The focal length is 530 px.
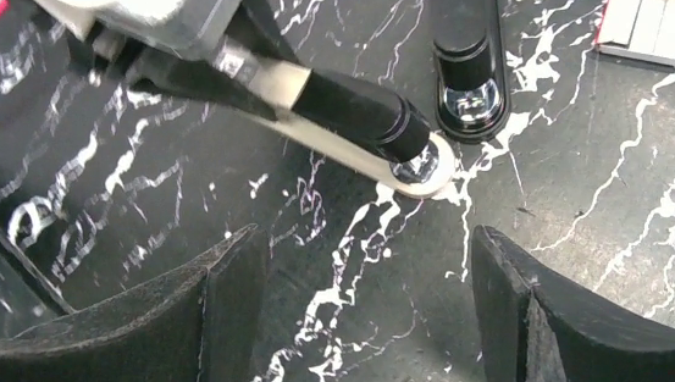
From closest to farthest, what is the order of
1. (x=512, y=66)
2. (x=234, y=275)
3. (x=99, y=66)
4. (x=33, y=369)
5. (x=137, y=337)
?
(x=33, y=369)
(x=137, y=337)
(x=234, y=275)
(x=99, y=66)
(x=512, y=66)

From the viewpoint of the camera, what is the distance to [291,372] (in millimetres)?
289

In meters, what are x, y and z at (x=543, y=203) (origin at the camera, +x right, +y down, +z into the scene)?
(0.106, 0.006, 0.262)

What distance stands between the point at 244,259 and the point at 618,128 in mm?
215

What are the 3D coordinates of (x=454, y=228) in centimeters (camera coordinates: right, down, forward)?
(6.3, 2.0, 27.6)

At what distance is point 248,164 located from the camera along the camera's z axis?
33.1 centimetres

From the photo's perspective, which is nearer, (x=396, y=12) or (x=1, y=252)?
(x=396, y=12)

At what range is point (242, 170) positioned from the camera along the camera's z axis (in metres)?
0.33

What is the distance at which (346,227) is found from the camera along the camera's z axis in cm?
29.8

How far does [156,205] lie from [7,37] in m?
0.21

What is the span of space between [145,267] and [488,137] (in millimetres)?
221

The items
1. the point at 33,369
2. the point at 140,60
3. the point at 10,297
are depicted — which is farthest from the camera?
the point at 10,297

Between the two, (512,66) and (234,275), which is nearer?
(234,275)

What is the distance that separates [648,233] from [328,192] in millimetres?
169

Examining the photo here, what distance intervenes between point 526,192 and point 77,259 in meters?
0.28

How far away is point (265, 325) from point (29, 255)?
0.18 meters

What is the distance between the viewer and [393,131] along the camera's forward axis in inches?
9.34

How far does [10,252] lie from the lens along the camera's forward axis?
38.5 cm

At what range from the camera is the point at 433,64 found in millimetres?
303

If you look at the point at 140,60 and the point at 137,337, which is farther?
the point at 140,60

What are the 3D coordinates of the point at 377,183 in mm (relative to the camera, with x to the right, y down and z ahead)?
(24, -4, 298)

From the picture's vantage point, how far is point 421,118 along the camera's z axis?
252 mm

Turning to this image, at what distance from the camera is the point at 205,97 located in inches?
9.84
